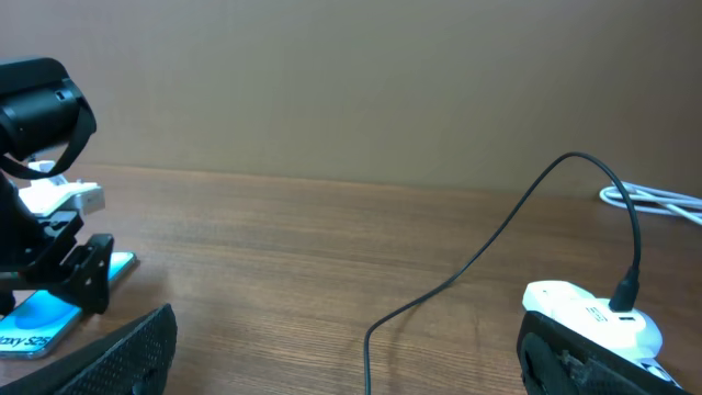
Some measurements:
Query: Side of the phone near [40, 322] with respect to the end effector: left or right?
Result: left
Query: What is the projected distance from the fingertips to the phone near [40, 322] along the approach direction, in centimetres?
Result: 17.2 cm
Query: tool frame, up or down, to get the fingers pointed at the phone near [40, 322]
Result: down
